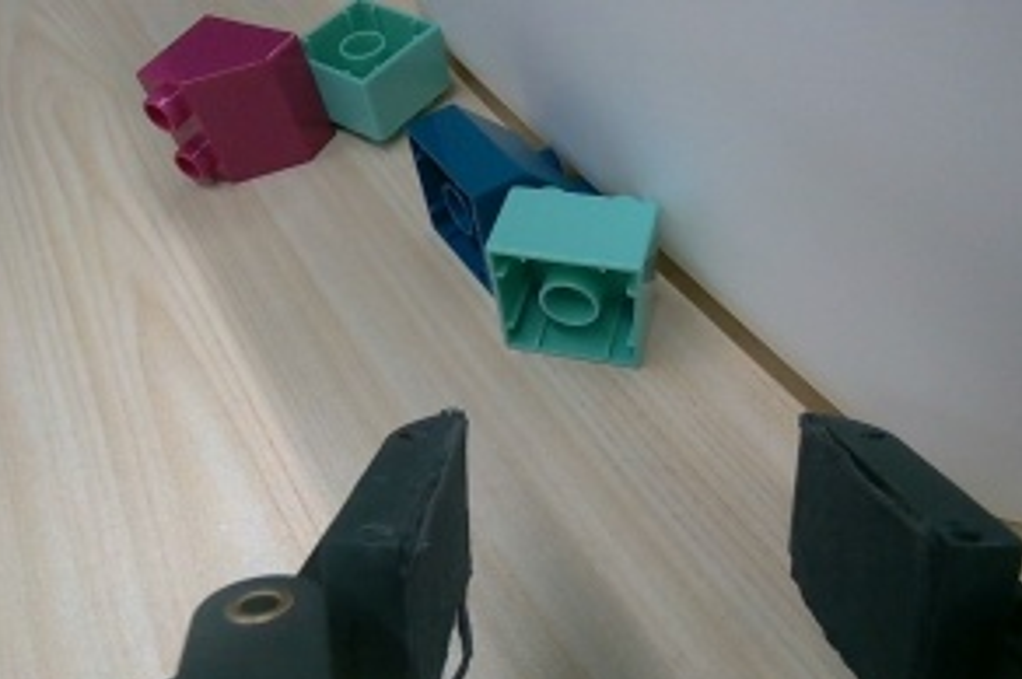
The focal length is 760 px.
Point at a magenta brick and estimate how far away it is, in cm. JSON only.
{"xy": [236, 103], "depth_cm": 19.8}
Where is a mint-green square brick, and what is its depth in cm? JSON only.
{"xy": [568, 250], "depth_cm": 14.8}
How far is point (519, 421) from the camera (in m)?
0.17
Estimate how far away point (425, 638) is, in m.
0.08
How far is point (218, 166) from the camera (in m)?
0.21
